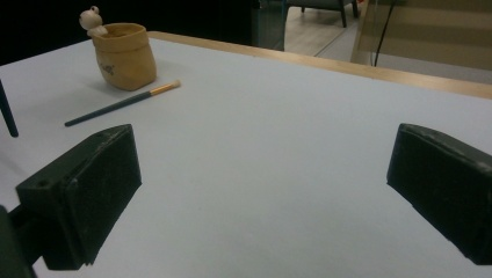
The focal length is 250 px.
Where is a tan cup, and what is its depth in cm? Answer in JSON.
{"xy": [123, 51], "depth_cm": 33.4}
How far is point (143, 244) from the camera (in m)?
0.180
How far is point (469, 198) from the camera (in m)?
0.061
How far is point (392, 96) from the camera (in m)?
0.329
